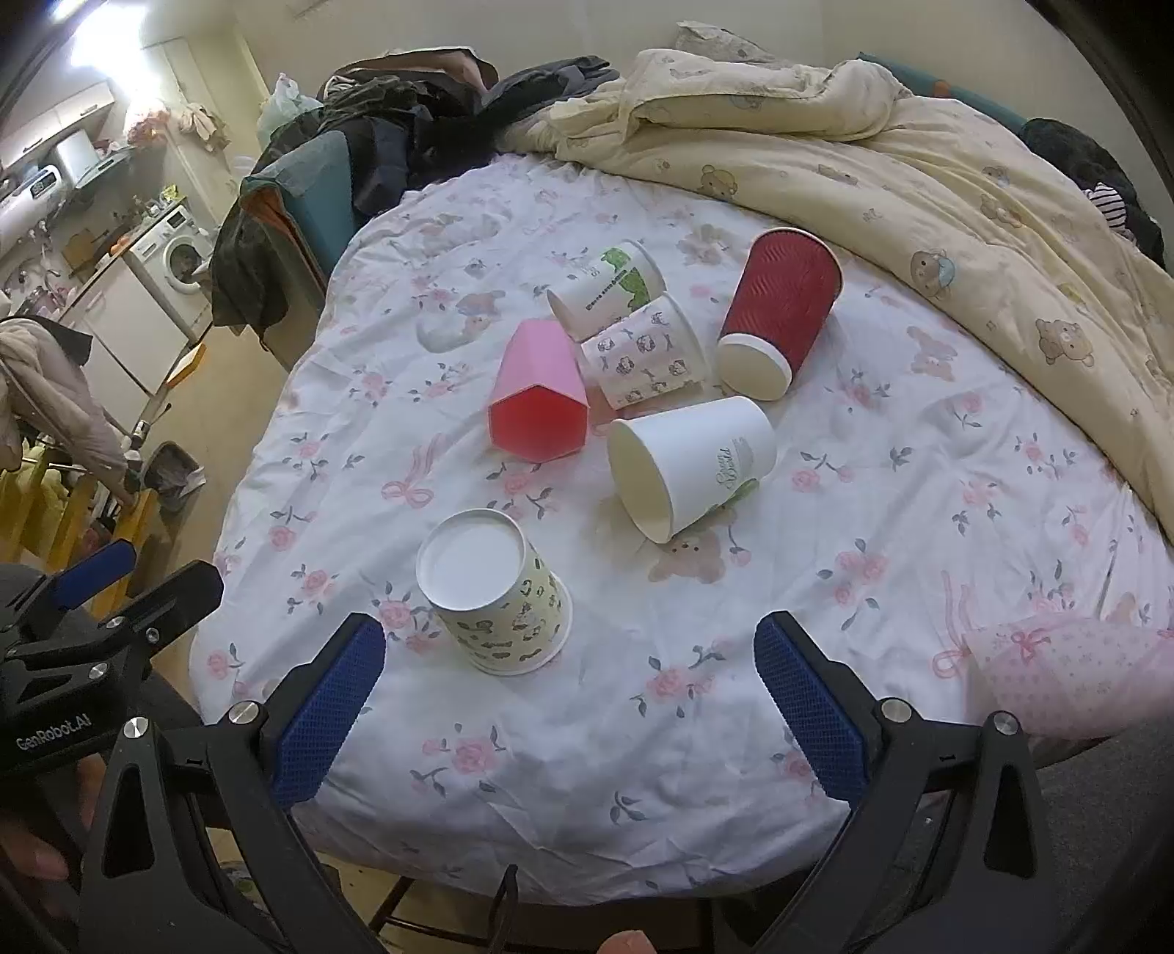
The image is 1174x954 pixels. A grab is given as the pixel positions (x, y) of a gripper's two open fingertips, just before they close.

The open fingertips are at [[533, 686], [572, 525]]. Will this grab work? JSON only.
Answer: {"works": false, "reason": "slips"}

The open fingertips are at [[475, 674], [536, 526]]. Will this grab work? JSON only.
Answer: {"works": true}

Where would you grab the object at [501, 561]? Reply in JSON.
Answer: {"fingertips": [[431, 640], [558, 550]]}

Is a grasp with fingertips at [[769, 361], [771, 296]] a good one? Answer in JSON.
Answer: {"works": false, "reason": "too_narrow"}

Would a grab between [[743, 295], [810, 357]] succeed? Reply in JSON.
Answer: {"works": false, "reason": "finger_hits_object"}

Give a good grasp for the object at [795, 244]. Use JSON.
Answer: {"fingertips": [[723, 298], [833, 331]]}

